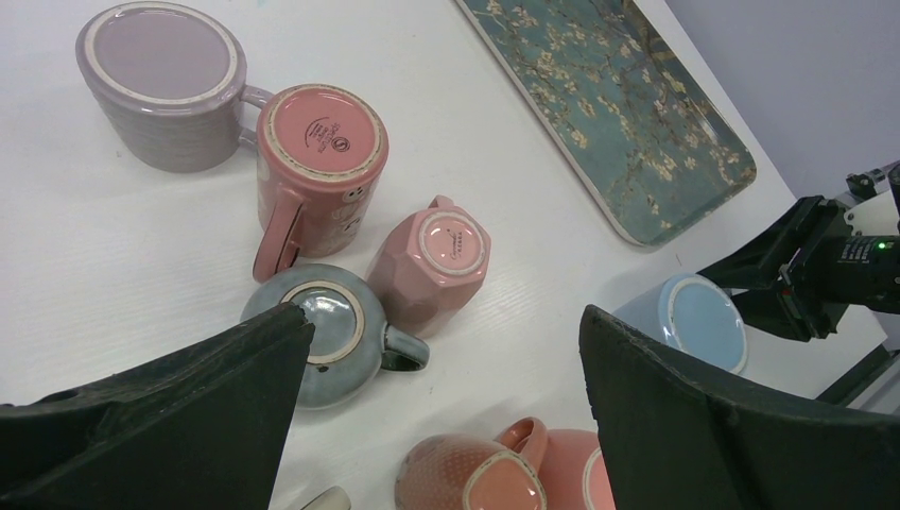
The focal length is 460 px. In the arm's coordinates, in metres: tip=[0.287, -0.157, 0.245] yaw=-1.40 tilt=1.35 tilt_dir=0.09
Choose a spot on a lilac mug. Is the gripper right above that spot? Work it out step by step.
Lilac mug: at (160, 57)
Going straight down, the gripper lands at: (356, 394)
Offset right in the picture: about -0.161 m
Offset up in the picture: about 0.210 m
Picture right, in the arm's axes = (cos(yaw), sin(yaw)) = (cos(-1.40), sin(-1.40)) = (0.170, -0.985)
Picture up, in the arm's axes = (-sin(yaw), cos(yaw)) = (0.985, 0.170)
Move = offset right * picture right + offset up * picture up = -0.161 * (0.170, -0.985) + 0.210 * (0.985, 0.170) = (0.179, 0.194) m
New position = tip + move = (0.287, -0.157) + (0.179, 0.194) = (0.466, 0.037) m
Distance to move = sqrt(0.179^2 + 0.194^2) = 0.264 m
Lined up (within 0.02 m)? 0.264 >= 0.02, so no
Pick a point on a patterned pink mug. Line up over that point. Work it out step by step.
Patterned pink mug: at (319, 128)
Going straight down, the gripper lands at: (356, 394)
Offset right in the picture: about -0.048 m
Offset up in the picture: about 0.162 m
Picture right, in the arm's axes = (cos(yaw), sin(yaw)) = (cos(-1.40), sin(-1.40)) = (0.170, -0.985)
Picture up, in the arm's axes = (-sin(yaw), cos(yaw)) = (0.985, 0.170)
Move = offset right * picture right + offset up * picture up = -0.048 * (0.170, -0.985) + 0.162 * (0.985, 0.170) = (0.151, 0.075) m
New position = tip + move = (0.287, -0.157) + (0.151, 0.075) = (0.438, -0.082) m
Distance to move = sqrt(0.151^2 + 0.075^2) = 0.169 m
Lined up before moving (within 0.02 m)? 0.169 >= 0.02, so no
